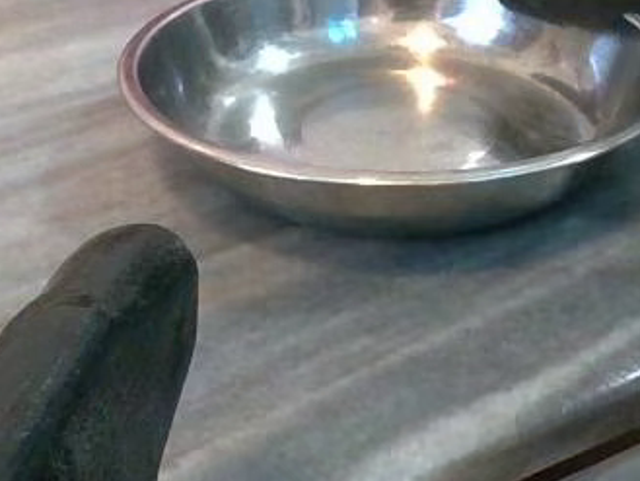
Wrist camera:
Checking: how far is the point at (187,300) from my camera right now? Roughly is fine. 10 centimetres.
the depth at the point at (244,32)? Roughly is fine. 28 centimetres.
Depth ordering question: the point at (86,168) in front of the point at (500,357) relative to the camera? No.
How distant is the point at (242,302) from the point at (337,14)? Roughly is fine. 14 centimetres.
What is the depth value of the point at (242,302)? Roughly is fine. 19 centimetres.
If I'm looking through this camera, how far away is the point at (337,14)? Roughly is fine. 29 centimetres.
